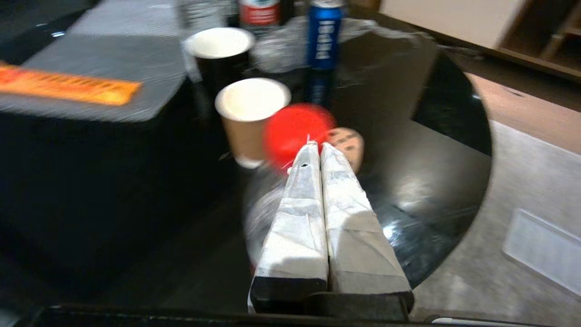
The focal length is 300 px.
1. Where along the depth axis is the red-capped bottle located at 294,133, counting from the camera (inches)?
Close to 5.4 in.
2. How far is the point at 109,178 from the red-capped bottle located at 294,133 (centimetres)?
They're about 33.6 cm apart.
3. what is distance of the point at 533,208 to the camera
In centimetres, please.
Its depth is about 89.0 cm.
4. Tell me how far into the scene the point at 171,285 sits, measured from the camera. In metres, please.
About 0.290 m.
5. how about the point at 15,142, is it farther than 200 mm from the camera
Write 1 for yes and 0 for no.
1
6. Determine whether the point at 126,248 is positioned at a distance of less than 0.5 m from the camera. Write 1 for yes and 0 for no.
1
